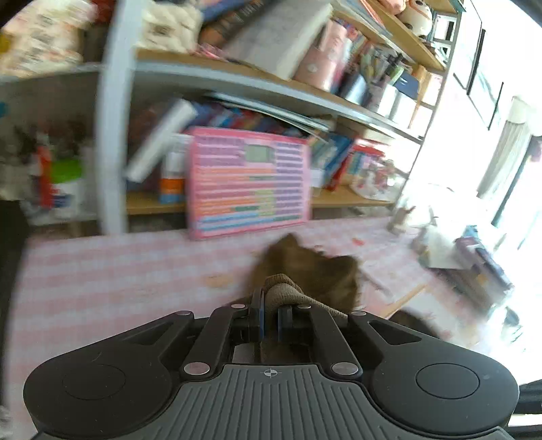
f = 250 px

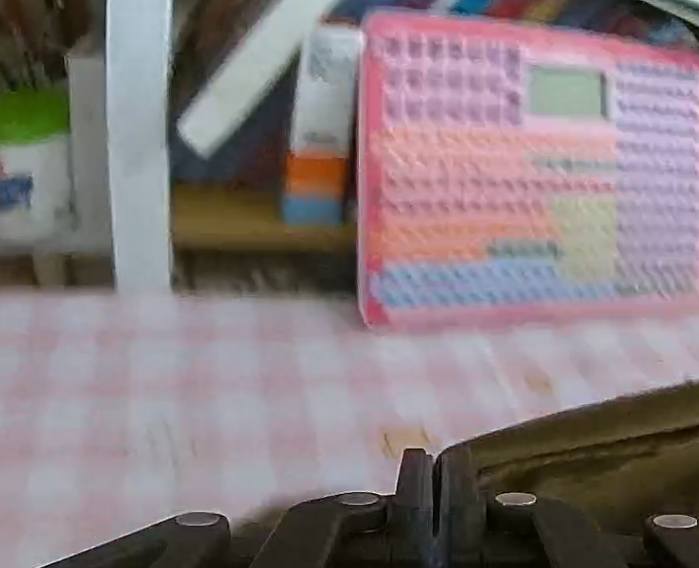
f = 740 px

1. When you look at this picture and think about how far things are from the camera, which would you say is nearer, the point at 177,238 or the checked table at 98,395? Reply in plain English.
Between the checked table at 98,395 and the point at 177,238, the nearer to the camera turns out to be the checked table at 98,395.
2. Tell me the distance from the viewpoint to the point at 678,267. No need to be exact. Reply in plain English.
The point at 678,267 appears at a camera distance of 54 centimetres.
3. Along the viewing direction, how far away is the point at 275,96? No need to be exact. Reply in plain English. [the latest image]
The picture puts the point at 275,96 at a depth of 50 centimetres.
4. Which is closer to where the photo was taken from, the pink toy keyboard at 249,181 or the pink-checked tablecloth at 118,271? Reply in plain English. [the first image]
Checking the pink toy keyboard at 249,181 against the pink-checked tablecloth at 118,271, the one with less depth is the pink-checked tablecloth.
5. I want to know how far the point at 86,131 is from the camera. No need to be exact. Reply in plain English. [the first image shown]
The z-distance from the camera to the point at 86,131 is 35 centimetres.
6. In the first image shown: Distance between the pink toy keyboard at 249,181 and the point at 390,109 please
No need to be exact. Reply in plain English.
The Euclidean distance from the pink toy keyboard at 249,181 to the point at 390,109 measures 51 centimetres.
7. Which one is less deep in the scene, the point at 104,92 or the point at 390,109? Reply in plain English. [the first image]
Depth-wise, of the point at 104,92 and the point at 390,109, the nearer is the point at 104,92.
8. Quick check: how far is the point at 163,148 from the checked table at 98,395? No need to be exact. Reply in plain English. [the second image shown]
The estimated distance from the checked table at 98,395 to the point at 163,148 is 16 centimetres.
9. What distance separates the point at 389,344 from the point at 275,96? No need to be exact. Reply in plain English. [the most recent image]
From the point at 389,344 to the point at 275,96 it is 19 centimetres.
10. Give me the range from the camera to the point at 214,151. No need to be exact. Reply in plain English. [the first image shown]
From where the picture was taken, the point at 214,151 is about 41 centimetres away.
